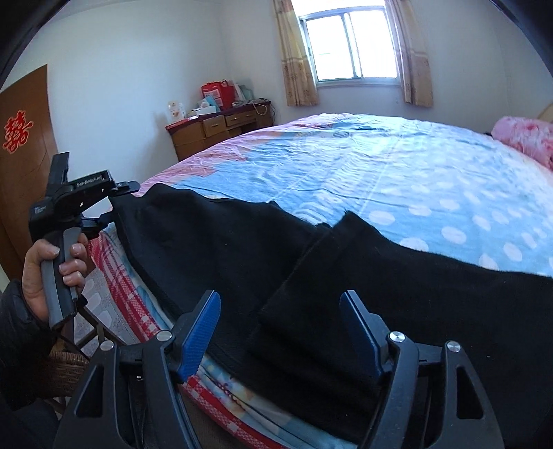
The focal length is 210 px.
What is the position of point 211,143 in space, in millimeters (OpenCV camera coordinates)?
(-613, -855, 1762)

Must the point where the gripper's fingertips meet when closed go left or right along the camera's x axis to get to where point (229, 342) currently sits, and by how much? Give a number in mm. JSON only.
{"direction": "left", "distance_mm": 34}

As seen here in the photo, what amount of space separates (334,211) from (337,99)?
2.242 m

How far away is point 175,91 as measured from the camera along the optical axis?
168.1cm

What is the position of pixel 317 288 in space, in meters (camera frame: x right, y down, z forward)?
(0.025, 0.033, 0.133)

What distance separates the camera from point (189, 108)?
1895mm

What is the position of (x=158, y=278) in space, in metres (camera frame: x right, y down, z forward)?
(-0.114, 0.040, 0.176)

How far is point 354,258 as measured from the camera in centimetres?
14.7

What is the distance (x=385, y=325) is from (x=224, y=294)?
4.81 inches

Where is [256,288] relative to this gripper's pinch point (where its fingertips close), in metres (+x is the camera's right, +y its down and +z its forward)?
(-0.018, 0.004, 0.033)

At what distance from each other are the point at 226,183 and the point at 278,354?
0.332m

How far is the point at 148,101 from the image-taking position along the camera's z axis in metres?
1.494

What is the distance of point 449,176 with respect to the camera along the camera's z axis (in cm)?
27.5

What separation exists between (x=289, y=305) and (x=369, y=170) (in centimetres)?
30.2

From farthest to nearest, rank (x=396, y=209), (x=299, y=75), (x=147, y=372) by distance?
(x=299, y=75) → (x=396, y=209) → (x=147, y=372)

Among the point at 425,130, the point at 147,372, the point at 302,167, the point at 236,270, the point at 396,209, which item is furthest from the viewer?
the point at 425,130

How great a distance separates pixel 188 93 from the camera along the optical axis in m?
1.816

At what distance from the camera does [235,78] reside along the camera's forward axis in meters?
2.206

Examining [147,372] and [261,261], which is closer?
[147,372]

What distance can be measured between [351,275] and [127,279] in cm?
22.6

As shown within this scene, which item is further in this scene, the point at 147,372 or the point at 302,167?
the point at 302,167

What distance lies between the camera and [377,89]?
5.193ft

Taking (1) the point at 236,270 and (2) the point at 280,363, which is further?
(1) the point at 236,270

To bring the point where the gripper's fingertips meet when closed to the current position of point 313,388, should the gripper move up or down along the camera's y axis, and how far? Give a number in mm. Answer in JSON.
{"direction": "down", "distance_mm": 46}

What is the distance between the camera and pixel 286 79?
1918 mm

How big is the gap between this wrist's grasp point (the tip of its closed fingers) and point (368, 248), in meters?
0.076

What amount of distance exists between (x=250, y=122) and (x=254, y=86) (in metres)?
0.640
